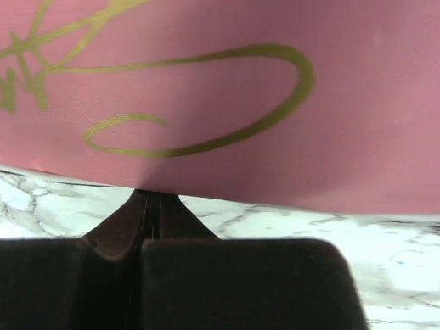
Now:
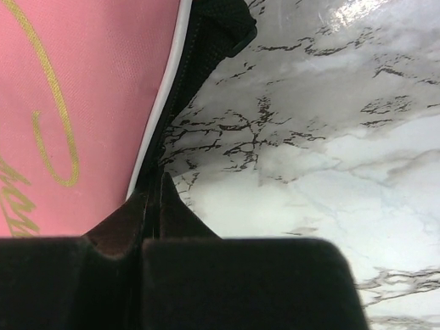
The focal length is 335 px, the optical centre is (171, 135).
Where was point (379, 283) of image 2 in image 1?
out of view
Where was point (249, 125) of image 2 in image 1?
out of view
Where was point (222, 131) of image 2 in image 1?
out of view
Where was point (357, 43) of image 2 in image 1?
out of view
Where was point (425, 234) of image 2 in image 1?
out of view
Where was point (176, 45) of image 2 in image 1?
out of view
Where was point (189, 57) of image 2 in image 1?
out of view
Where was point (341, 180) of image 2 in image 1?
out of view
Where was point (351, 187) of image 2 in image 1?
out of view
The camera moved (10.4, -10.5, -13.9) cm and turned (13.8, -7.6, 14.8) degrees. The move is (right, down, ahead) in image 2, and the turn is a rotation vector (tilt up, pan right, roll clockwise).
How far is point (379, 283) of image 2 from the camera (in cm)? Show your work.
Same point in image 1: out of view, so can't triangulate
Estimated depth: about 16.8 cm
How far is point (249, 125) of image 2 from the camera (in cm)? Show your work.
Same point in image 1: out of view, so can't triangulate
Estimated depth: about 12.7 cm
